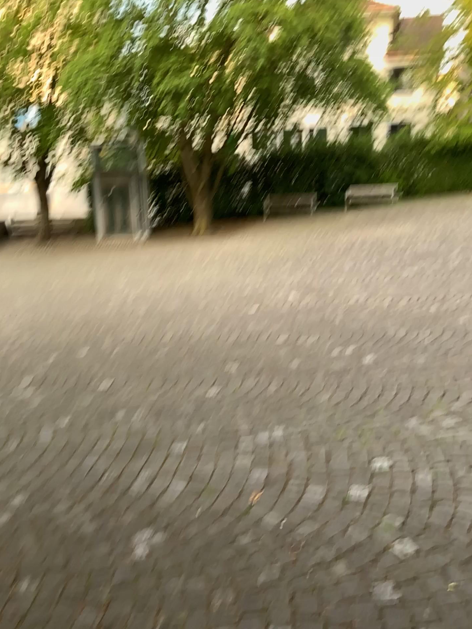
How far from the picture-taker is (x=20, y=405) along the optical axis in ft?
14.1

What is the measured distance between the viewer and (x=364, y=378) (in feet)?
13.7

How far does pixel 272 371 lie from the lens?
4540 mm

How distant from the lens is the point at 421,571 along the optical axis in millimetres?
2156

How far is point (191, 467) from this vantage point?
3.08m

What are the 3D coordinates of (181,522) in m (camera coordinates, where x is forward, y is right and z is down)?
(2.61, -0.27, 1.03)

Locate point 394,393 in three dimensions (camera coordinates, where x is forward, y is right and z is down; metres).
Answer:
(3.84, 1.15, 0.58)

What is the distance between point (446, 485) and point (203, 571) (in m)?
1.29

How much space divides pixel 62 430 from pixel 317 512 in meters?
2.00

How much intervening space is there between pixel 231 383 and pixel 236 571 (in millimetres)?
2153

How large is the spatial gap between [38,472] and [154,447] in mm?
707

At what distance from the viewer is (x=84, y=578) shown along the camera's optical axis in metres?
2.31

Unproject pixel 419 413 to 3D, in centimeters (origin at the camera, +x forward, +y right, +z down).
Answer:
(348, 121, 65)

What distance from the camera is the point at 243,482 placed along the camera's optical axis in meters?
2.88

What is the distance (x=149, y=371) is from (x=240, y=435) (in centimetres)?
167

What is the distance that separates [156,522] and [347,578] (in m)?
0.97

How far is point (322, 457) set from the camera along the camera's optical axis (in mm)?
3043

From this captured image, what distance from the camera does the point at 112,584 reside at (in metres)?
2.26
